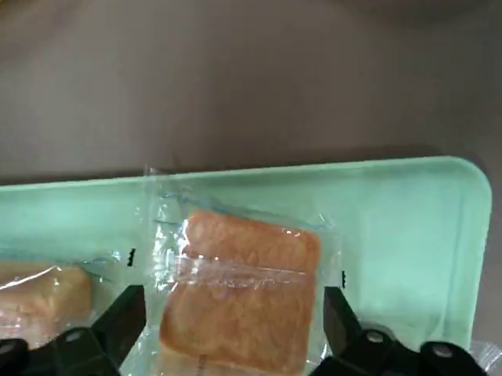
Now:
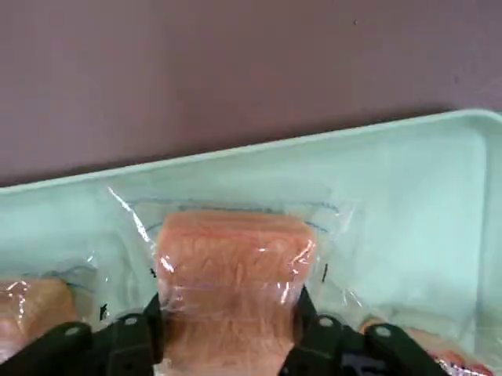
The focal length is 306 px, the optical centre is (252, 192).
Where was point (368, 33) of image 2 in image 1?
[372, 86]
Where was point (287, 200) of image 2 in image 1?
[291, 217]
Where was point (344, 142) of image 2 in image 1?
[345, 172]
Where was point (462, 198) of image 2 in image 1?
[439, 229]
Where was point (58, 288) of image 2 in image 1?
[82, 276]
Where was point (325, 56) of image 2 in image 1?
[336, 101]
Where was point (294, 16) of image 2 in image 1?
[313, 66]
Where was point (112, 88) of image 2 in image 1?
[153, 108]
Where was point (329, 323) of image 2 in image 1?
on the gripper
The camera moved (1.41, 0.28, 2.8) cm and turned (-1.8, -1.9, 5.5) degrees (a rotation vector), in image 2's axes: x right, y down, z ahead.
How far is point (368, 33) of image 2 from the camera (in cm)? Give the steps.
In image 1: (372, 86)
Lens distortion: small
Without the rotation = (372, 86) rotated by (1.8, 1.9, -5.5) degrees = (374, 62)
Shift in y = 62 - 33 = 29 px
Pixels from centre = 62 - 192 = -130 px
Depth = (focal length * move down - pixels from centre * move ahead) / shift = (306 * 0.28 - (-130) * 2.8) / 29 = (85.68 - (-364)) / 29 = 449.68 / 29 = 15.5 cm
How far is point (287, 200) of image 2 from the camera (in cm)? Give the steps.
In image 1: (291, 217)
Lens distortion: small
Without the rotation = (291, 217) rotated by (1.8, 1.9, -5.5) degrees = (303, 203)
Shift in x = 303 - 287 = 16 px
Pixels from centre = 303 - 252 = 51 px
Depth = (focal length * move right - pixels from centre * move ahead) / shift = (306 * 1.41 - 51 * 2.8) / 16 = (431.46 - 142.8) / 16 = 288.66 / 16 = 18.0 cm
